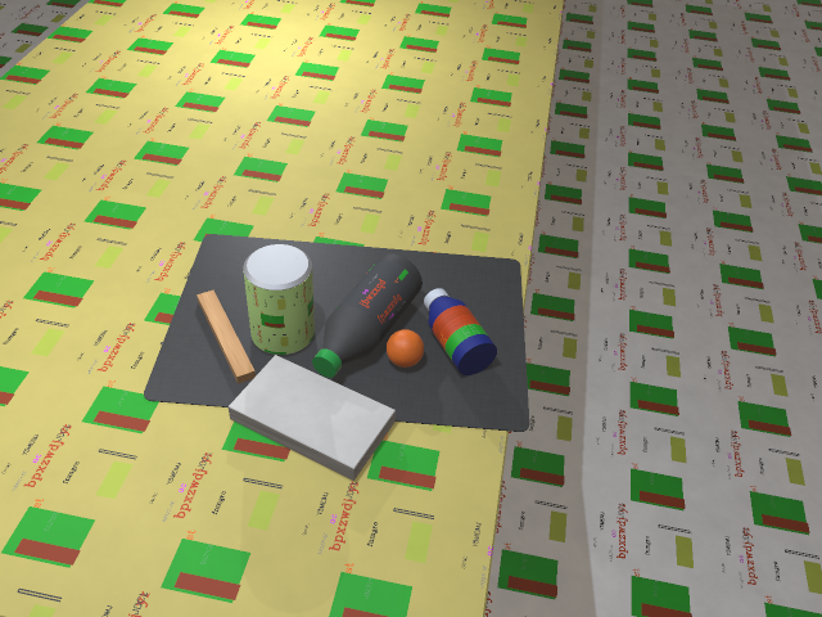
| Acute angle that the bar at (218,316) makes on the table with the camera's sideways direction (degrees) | 62 |
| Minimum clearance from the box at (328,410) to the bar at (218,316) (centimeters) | 1.1 |
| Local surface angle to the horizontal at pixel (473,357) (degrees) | 90 |
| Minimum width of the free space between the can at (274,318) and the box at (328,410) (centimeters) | 1.6 |
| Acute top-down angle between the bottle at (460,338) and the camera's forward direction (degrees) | 29 |
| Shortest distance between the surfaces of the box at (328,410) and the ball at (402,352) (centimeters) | 6.2 |
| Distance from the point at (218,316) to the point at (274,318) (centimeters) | 10.3 |
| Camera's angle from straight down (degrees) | 46 |
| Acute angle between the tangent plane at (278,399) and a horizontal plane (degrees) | 0 |
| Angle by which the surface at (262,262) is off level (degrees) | 0 |
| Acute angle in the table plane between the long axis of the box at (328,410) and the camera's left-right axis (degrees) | 28 |
